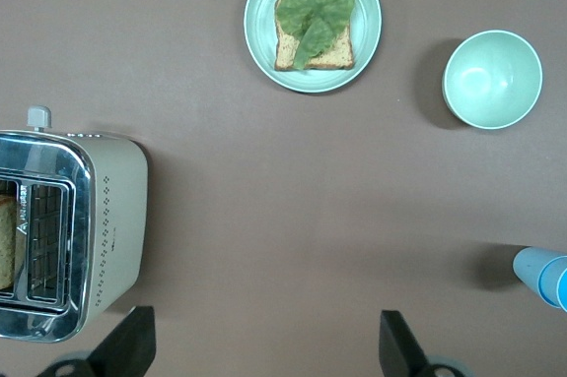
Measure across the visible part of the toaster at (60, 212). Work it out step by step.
Real span ≈ 24.8 cm
Endpoints: (60, 134), (60, 340)
Span in the image = 340 - 134 = 206 px
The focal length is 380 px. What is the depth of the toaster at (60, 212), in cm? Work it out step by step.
Depth = focal length * real span / span in the image = 380 * 24.8 / 206 = 45.7 cm
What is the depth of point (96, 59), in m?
0.589
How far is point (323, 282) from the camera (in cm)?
62.0
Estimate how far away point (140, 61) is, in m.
0.587
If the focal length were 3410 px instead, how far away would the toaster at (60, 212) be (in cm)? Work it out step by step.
Depth = focal length * real span / span in the image = 3410 * 24.8 / 206 = 410.5 cm
